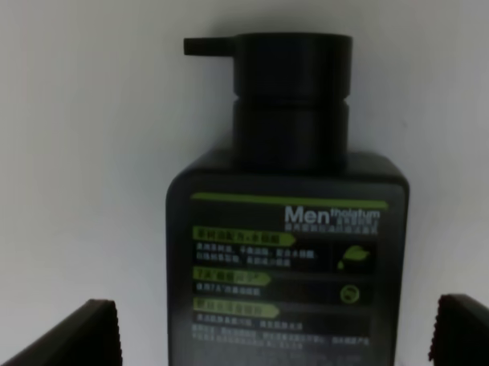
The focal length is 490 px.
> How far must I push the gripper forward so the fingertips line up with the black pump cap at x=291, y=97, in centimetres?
around 2.3 cm
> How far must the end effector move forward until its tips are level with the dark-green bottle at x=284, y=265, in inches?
around 0.3 in
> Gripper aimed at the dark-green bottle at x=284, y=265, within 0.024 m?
yes
